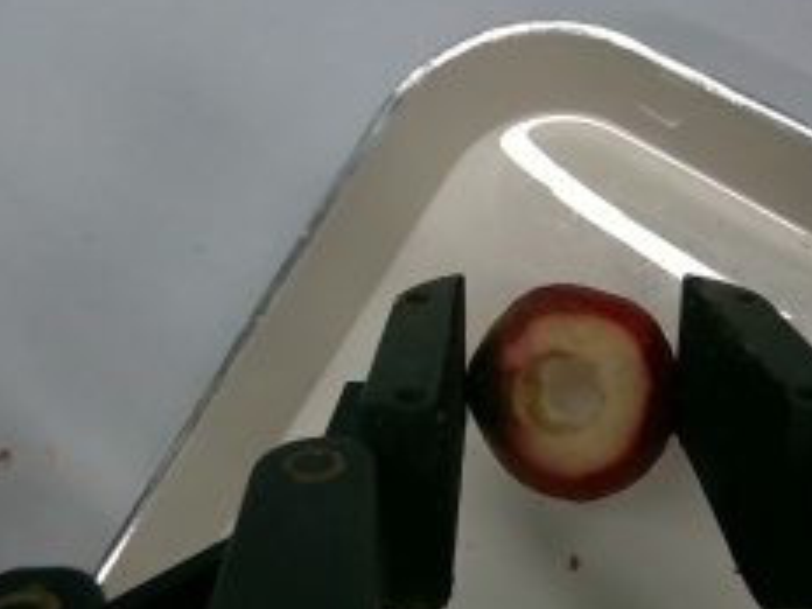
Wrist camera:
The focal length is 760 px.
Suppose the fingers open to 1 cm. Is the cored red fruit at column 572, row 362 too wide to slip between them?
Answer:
Yes
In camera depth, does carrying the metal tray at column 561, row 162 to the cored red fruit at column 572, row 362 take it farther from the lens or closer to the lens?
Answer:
Closer
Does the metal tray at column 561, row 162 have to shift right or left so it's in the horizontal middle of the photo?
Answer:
Left
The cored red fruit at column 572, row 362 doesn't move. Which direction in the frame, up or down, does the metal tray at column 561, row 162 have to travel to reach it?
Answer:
Down
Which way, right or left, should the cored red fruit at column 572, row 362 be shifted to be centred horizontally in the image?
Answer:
Left
